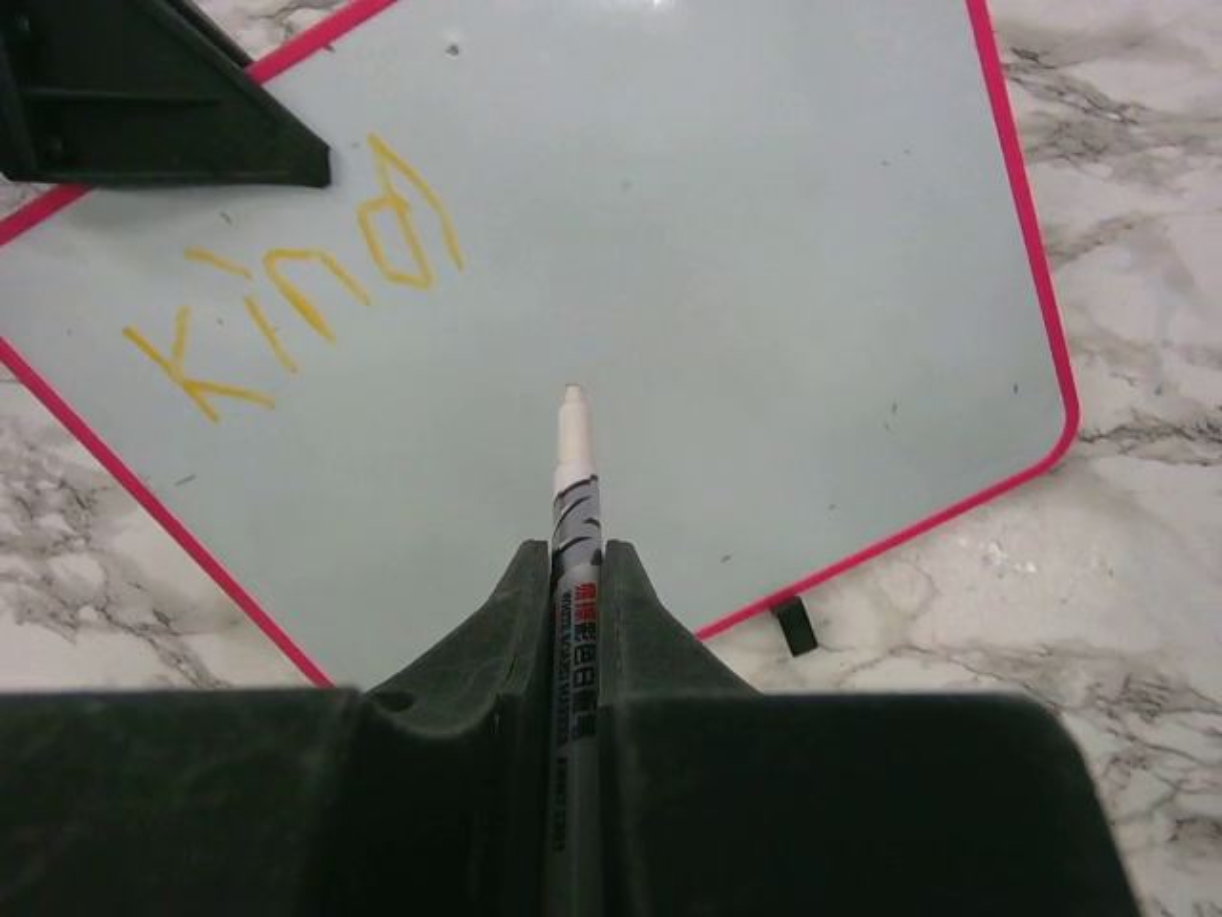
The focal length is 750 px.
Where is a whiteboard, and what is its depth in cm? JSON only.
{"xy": [739, 218], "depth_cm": 26.6}
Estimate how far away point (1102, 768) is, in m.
0.321
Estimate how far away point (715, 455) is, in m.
0.305
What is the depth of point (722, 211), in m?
0.264
